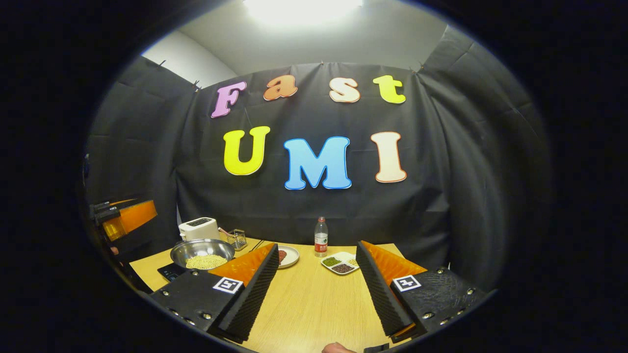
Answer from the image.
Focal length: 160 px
depth to pixel (313, 174): 79.4 centimeters.
pixel (241, 244) range from camera: 67.8 centimeters.
pixel (230, 83) camera depth: 86.0 centimeters.
closest to lens, pixel (294, 268) or pixel (348, 81): Pixel (294, 268).
distance pixel (230, 83) to pixel (348, 81): 88.6 centimeters.
